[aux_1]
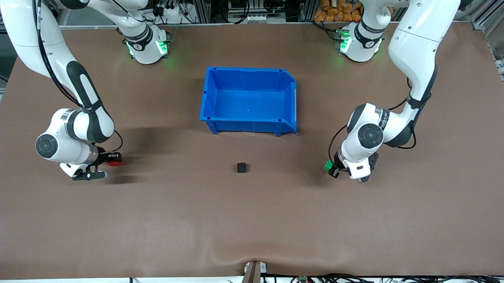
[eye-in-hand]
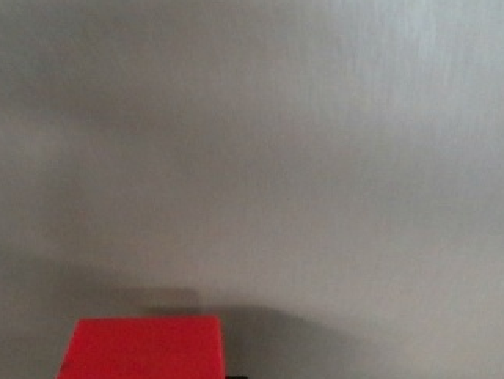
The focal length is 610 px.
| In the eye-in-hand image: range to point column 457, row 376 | 174mm |
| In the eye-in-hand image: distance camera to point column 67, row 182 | 154mm |
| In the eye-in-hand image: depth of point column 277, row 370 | 172mm |
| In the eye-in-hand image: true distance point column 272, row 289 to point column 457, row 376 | 58mm |
